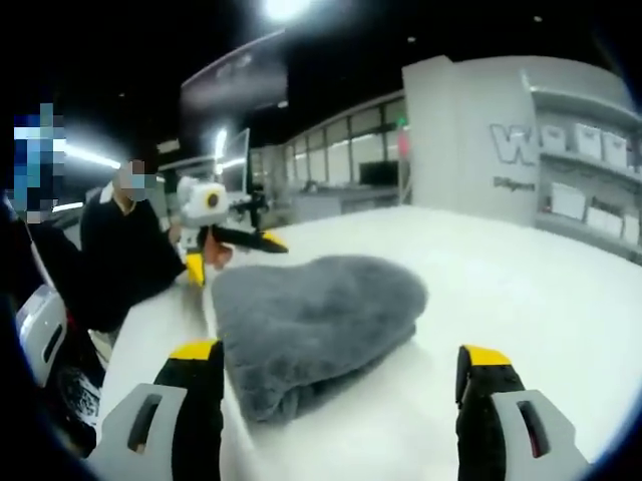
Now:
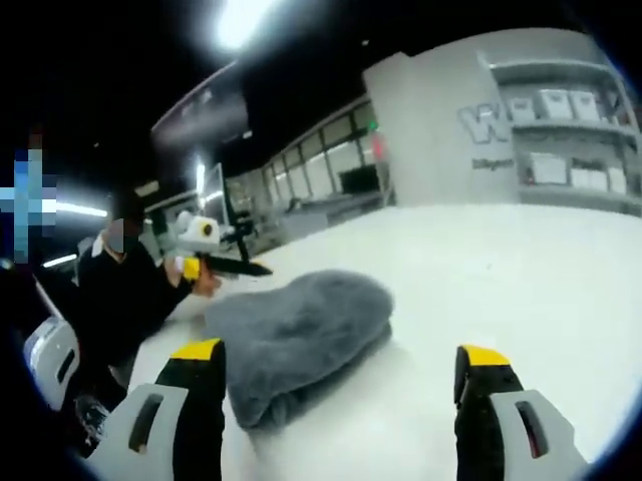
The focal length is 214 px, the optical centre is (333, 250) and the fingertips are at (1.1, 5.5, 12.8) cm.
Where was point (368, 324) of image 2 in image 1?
[403, 318]
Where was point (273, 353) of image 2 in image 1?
[297, 337]
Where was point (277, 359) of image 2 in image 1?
[301, 344]
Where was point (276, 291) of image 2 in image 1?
[300, 267]
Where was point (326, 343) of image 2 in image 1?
[356, 332]
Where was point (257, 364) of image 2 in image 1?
[277, 348]
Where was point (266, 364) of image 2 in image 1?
[288, 349]
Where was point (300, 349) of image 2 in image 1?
[327, 335]
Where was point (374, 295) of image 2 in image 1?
[412, 288]
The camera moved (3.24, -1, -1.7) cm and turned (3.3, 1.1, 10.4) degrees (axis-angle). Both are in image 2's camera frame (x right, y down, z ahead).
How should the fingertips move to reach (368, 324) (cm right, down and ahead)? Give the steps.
Match in image 1: (403, 318)
Lens distortion: too large to triangulate
Estimated depth ≈ 17.5 cm
Right of the camera ≈ 3.0 cm
Down from the camera ≈ 6.4 cm
From the fingertips = (right, down, depth) - fingertips = (3.0, 6.4, 17.5) - (1.1, 5.5, 12.8) = (1.9, 0.9, 4.7) cm
Between the fingers? no
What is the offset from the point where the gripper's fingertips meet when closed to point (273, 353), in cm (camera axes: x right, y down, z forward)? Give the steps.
Match in image 1: (297, 337)
Lens distortion: too large to triangulate
Estimated depth ≈ 14.6 cm
Right of the camera ≈ -4.6 cm
Down from the camera ≈ 7.9 cm
From the fingertips = (right, down, depth) - fingertips = (-4.6, 7.9, 14.6) - (1.1, 5.5, 12.8) = (-5.7, 2.4, 1.8) cm
Between the fingers? no
